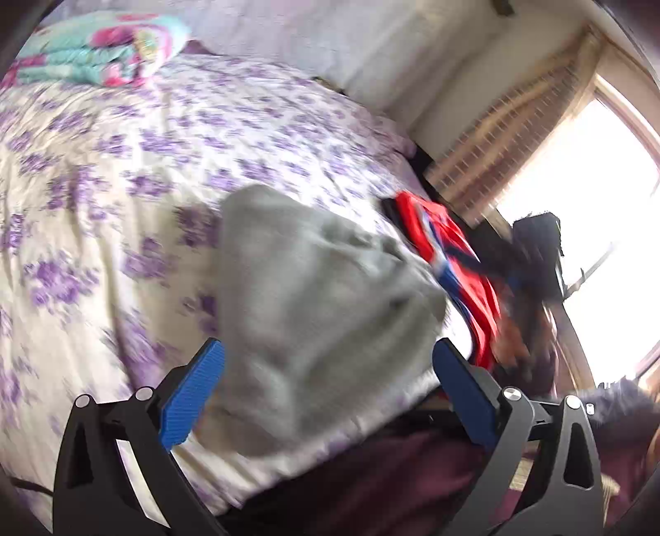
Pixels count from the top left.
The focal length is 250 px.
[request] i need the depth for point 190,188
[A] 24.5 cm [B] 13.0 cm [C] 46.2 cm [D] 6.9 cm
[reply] [A]
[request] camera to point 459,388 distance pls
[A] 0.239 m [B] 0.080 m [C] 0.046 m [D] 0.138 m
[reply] [B]
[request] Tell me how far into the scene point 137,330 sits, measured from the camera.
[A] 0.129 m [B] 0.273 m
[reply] [A]
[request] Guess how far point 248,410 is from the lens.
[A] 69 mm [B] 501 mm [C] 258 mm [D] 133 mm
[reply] [D]
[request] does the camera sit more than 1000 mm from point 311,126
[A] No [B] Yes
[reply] [A]
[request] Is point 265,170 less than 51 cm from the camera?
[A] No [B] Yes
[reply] [B]
